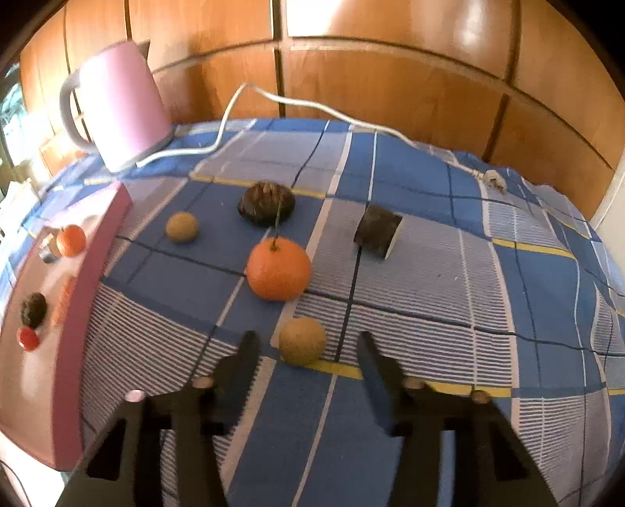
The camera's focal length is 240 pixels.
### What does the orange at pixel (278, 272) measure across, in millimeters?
It's about 39 millimeters across.

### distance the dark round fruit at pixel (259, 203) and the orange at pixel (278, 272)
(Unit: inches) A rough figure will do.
It comes to 3 inches.

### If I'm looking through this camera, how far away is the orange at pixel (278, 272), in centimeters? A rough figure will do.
I'd estimate 14 centimeters.

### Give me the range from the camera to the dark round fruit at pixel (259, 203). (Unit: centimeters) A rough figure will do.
It's 19 centimeters away.

